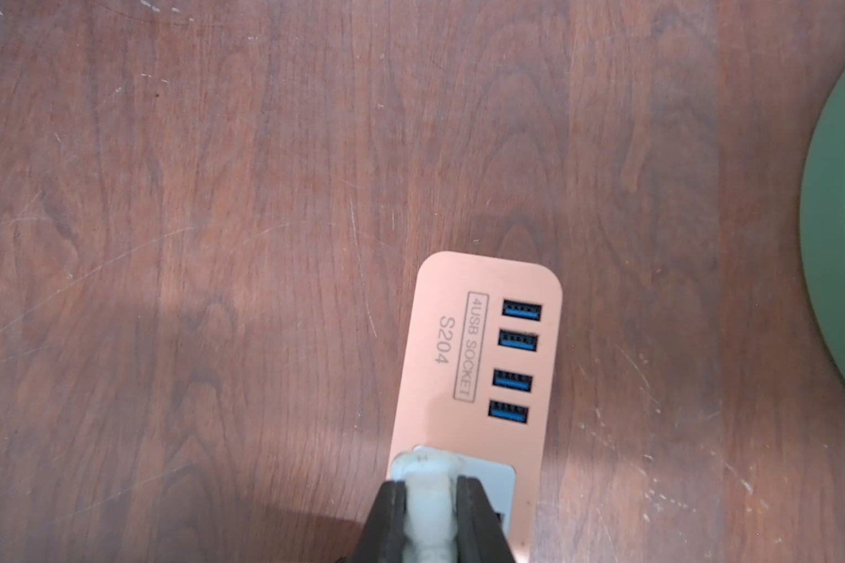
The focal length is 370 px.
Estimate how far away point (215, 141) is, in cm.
18.4
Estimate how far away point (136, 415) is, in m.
0.172
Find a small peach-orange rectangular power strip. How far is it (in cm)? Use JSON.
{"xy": [455, 367], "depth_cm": 15.7}
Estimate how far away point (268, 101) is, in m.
0.183
